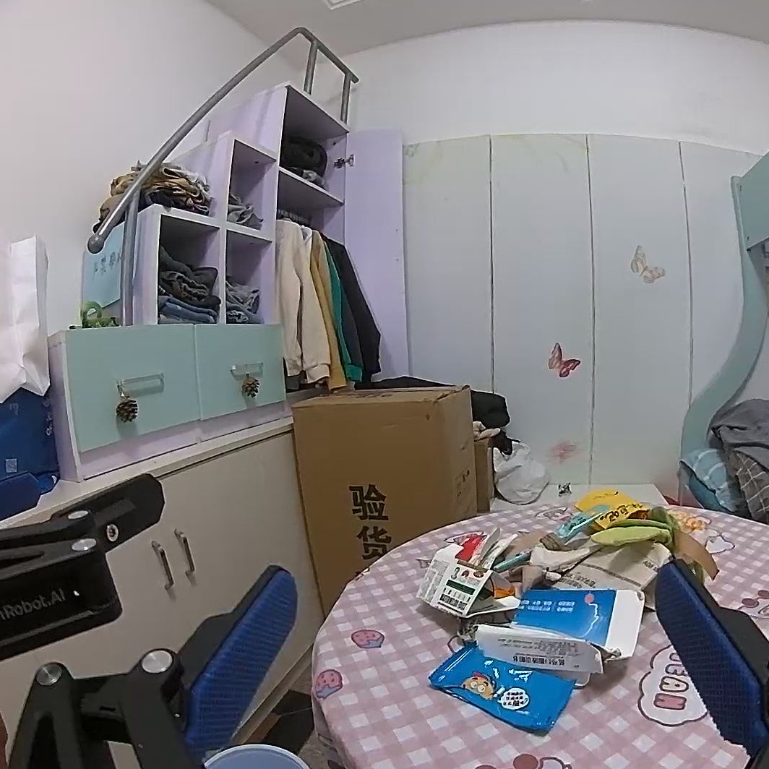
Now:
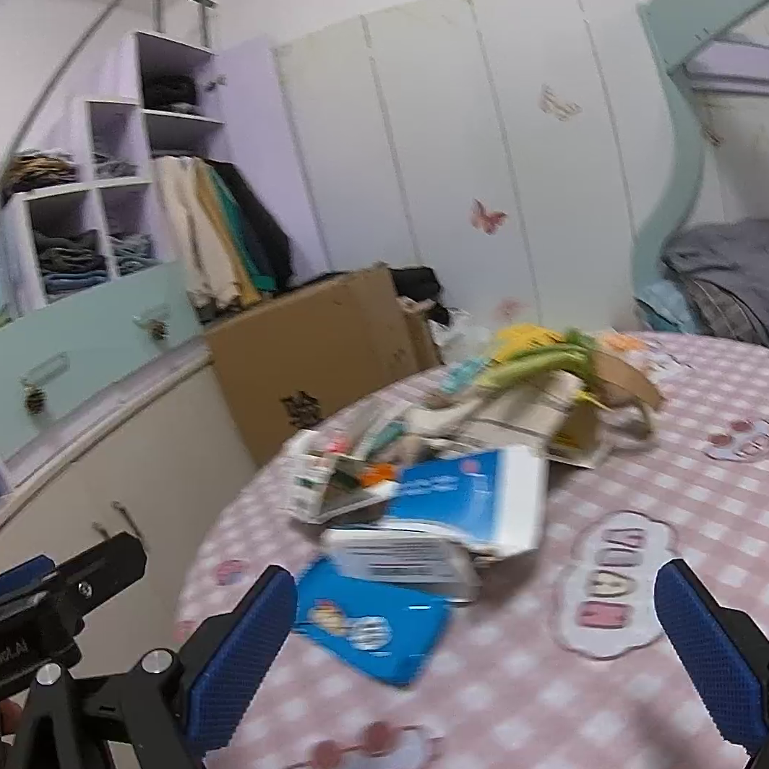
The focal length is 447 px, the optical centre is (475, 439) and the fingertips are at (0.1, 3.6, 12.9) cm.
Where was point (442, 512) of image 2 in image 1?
[561, 625]
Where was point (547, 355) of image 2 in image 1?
[647, 528]
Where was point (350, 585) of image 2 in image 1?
[496, 665]
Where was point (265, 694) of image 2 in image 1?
[426, 732]
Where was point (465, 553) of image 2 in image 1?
[598, 653]
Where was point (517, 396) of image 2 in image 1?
[620, 554]
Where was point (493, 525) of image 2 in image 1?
[607, 640]
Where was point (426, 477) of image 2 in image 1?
[548, 599]
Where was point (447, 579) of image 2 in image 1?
[576, 669]
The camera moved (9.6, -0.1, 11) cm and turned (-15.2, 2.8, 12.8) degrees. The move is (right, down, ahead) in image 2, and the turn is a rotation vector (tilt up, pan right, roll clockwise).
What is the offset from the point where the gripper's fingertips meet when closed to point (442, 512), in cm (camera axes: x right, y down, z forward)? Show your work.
Match in image 1: (561, 625)
Lens distortion: too large to triangulate
Depth ≈ 25.2 cm
Right of the camera = (x - centre x) * depth / focal length = (442 - 475) * 25.2 / 447 = -1.9 cm
Down from the camera = (y - centre y) * depth / focal length = (512 - 439) * 25.2 / 447 = 4.1 cm
Offset = (right, down, depth) - fingertips = (-1.9, 4.1, 25.2) - (0.1, 3.6, 12.9) = (-2.0, 0.5, 12.3) cm
Between the fingers? no
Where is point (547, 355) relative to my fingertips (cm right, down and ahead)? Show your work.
Match in image 1: (647, 528)
Lens distortion: too large to triangulate
Depth ≈ 29.6 cm
Right of the camera = (x - centre x) * depth / focal length = (547 - 475) * 29.6 / 447 = 4.8 cm
Down from the camera = (y - centre y) * depth / focal length = (355 - 439) * 29.6 / 447 = -5.6 cm
Offset = (right, down, depth) - fingertips = (4.8, -5.6, 29.6) - (0.1, 3.6, 12.9) = (4.7, -9.2, 16.7) cm
Between the fingers? no
